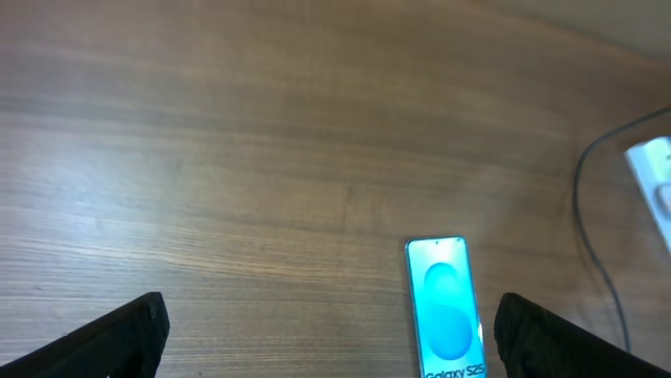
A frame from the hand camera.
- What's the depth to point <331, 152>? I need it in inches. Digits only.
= 14.2
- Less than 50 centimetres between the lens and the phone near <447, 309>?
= Yes
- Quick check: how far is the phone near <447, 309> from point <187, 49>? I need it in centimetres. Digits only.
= 37.6
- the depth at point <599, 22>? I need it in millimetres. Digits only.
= 512
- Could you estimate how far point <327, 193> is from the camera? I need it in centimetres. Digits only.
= 35.0
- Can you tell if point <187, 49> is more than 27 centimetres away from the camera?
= Yes
